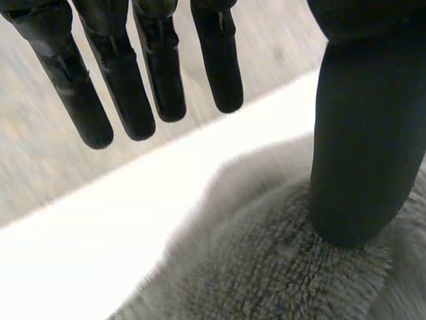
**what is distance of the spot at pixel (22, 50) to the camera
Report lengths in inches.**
22.2 inches.

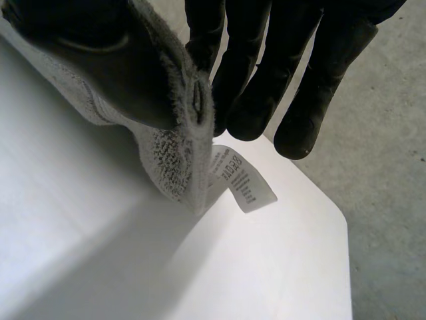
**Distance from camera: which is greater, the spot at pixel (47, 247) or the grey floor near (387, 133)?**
The grey floor near (387, 133).

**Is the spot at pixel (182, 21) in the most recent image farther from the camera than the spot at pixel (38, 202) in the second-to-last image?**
Yep.

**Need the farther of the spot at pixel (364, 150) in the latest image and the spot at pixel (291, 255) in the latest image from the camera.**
The spot at pixel (364, 150) in the latest image.

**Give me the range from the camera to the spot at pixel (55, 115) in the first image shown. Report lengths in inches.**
23.4 inches.

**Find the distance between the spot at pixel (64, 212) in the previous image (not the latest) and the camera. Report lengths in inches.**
21.6 inches.

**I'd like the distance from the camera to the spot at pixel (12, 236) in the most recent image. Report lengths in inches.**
8.0 inches.

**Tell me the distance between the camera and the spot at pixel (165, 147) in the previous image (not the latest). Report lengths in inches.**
25.5 inches.

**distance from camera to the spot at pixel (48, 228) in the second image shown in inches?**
8.8 inches.

